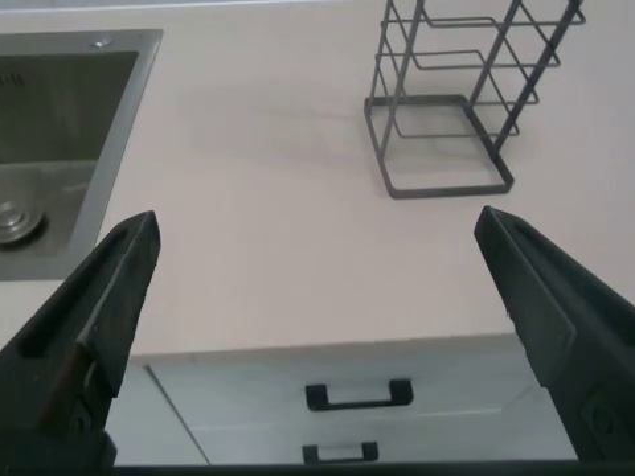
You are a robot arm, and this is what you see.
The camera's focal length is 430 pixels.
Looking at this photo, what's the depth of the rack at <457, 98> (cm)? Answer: I'd estimate 51.5 cm.
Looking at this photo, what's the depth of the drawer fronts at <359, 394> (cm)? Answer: I'd estimate 42.4 cm.
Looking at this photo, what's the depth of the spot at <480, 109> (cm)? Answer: I'd estimate 51.6 cm.
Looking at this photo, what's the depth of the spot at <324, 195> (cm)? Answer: I'd estimate 40.3 cm.
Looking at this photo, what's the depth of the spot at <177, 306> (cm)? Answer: I'd estimate 31.8 cm.
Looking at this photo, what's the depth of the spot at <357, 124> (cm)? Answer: I'd estimate 48.1 cm.
